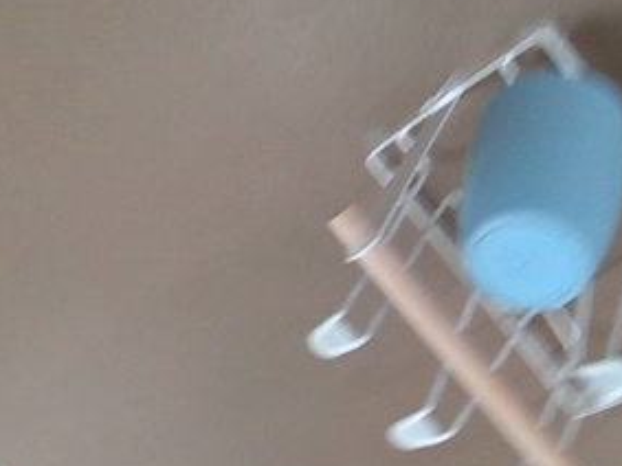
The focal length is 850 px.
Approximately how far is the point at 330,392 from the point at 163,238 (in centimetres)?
17.6

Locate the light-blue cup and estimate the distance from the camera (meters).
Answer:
(543, 194), 0.347 meters

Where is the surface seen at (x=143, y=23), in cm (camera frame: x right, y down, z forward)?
(-10.8, -13.5, 55.8)

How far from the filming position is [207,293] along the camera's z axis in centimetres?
65.8

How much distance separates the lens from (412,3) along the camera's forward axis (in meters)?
0.487

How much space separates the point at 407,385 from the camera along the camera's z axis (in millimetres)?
632

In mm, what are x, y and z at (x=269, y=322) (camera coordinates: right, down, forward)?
(-32, 69, 650)

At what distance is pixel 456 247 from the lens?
554 mm

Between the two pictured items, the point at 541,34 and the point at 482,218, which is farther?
the point at 541,34

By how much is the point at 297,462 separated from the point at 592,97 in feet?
1.461

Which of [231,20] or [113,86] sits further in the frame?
[113,86]

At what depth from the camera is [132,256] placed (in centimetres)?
66.6

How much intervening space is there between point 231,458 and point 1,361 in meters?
0.245

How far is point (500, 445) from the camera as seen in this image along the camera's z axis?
0.629 metres

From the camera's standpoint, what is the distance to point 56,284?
717mm

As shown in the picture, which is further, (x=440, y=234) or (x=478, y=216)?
(x=440, y=234)

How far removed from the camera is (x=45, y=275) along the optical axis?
717 millimetres

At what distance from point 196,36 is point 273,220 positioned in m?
0.135
